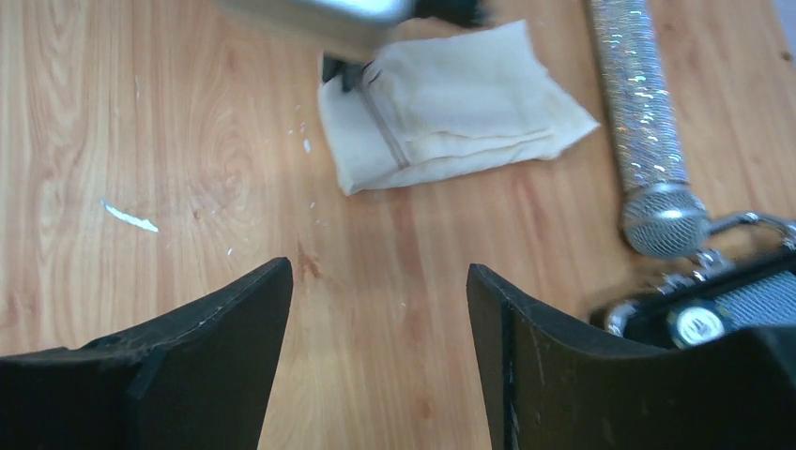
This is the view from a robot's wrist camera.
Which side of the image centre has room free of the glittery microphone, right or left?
left
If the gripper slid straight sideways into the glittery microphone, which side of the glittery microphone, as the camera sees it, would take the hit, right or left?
left
